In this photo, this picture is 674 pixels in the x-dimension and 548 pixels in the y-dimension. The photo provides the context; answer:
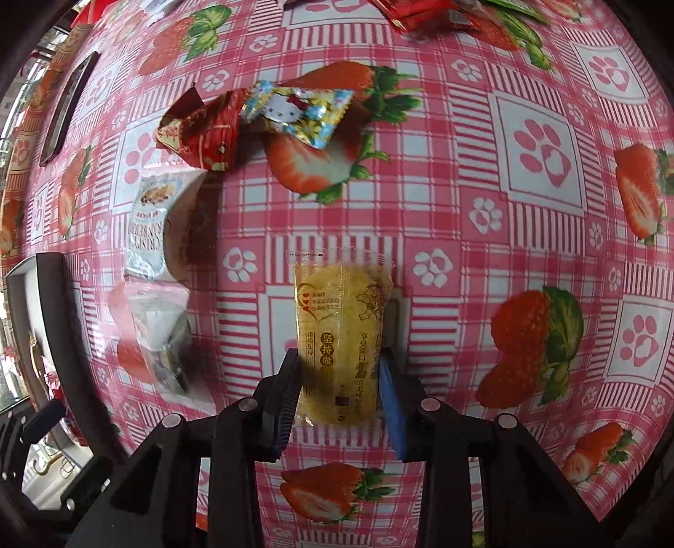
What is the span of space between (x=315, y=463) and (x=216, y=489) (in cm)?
10.8

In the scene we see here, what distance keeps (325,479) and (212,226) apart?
0.159 metres

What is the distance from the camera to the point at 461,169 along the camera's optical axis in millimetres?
101

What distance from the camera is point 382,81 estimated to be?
9.7 centimetres

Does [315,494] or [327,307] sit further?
[315,494]

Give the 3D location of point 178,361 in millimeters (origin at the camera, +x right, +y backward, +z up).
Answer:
(-85, -115, -39)

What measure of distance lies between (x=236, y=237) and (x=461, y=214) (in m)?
0.103

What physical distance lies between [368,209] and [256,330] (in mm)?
75

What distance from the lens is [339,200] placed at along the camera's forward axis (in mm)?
107

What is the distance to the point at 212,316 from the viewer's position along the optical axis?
0.391ft

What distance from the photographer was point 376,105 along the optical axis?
9.9 centimetres

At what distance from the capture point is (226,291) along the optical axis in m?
0.117

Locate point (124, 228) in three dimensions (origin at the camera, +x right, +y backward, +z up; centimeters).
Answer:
(-13.3, -11.7, 3.6)

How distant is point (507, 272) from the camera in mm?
106

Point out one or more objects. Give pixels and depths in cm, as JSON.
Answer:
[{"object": "yellow snack packet", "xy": [339, 337], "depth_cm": 9.9}]

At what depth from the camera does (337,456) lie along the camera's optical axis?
127mm
